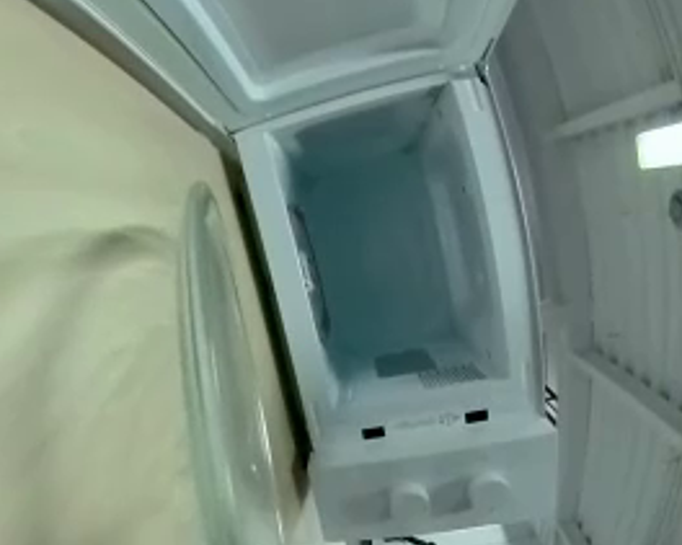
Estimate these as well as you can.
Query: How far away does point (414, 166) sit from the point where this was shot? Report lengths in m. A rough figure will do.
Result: 0.60 m.
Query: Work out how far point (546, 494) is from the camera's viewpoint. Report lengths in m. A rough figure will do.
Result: 0.33 m.
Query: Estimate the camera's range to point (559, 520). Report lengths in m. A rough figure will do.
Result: 3.67 m.
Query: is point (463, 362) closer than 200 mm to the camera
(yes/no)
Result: No.
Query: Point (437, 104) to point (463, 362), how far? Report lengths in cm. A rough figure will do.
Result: 27 cm.
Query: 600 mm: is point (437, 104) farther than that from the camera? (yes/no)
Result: No.
